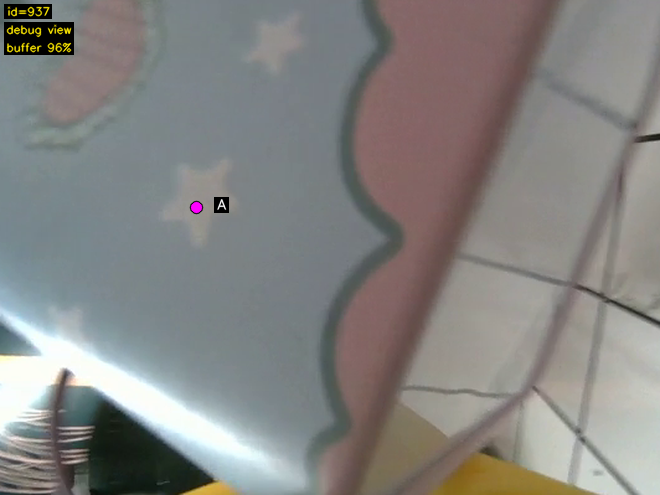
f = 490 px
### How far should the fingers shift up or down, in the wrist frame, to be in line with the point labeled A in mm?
51 mm up

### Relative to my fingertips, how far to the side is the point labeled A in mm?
26 mm to the left

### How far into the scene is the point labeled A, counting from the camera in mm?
69 mm

